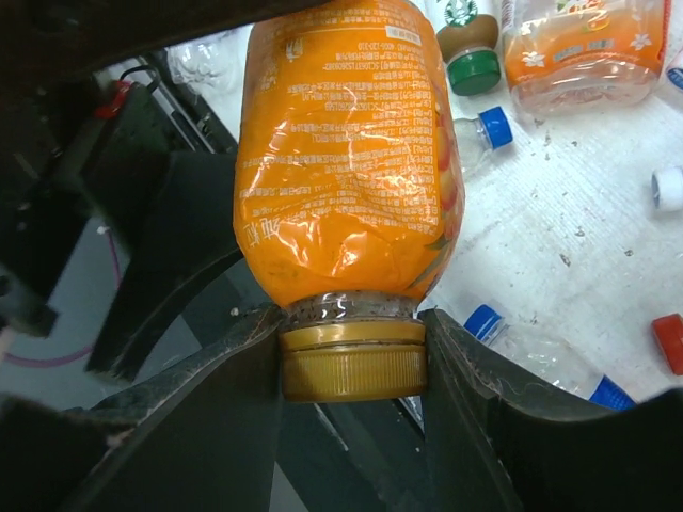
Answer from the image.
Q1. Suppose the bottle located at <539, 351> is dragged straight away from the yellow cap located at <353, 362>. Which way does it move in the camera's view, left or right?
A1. right

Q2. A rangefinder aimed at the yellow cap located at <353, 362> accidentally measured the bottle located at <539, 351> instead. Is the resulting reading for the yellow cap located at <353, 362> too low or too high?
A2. too high

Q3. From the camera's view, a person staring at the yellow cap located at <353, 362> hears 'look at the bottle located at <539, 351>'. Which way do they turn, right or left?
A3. right

